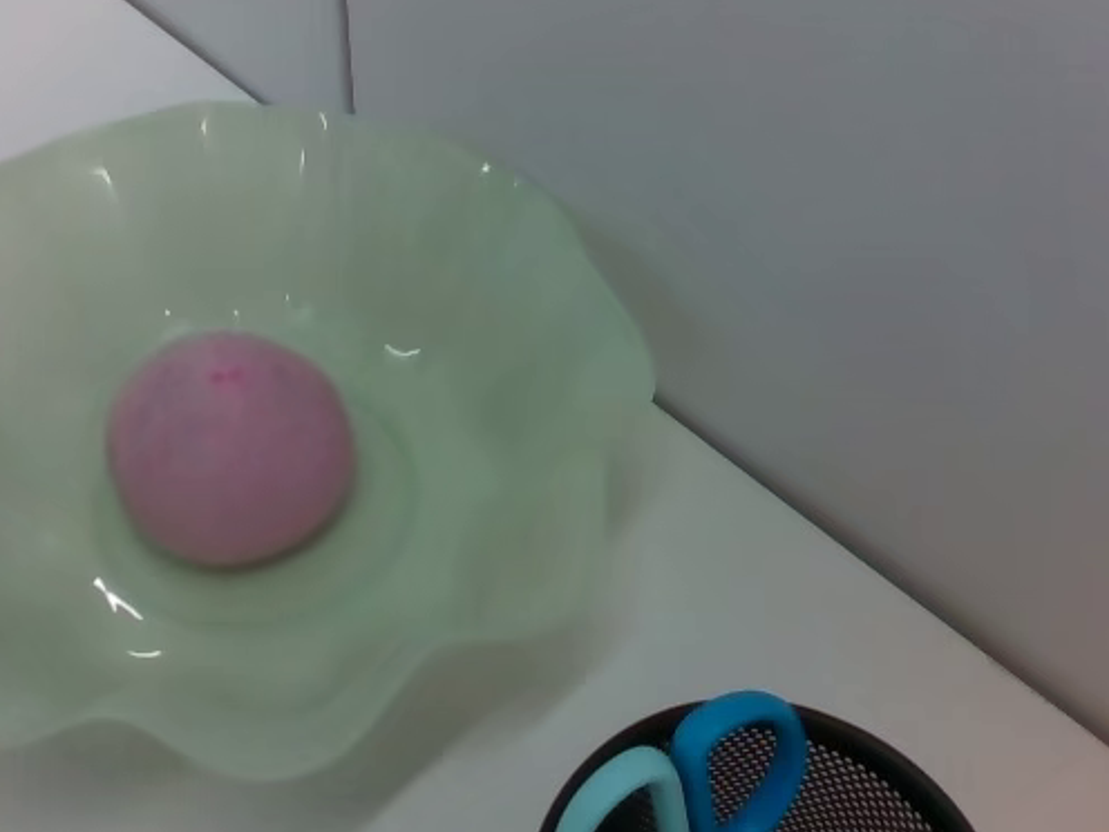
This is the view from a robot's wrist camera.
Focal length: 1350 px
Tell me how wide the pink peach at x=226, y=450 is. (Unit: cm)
6.3 centimeters.
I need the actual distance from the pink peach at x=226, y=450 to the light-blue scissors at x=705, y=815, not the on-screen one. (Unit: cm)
16.9 centimeters.
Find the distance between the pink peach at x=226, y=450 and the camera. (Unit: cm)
35.1 centimeters.
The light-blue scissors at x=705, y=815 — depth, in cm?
23.8 centimeters.
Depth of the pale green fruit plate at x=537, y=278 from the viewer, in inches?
15.6 inches.
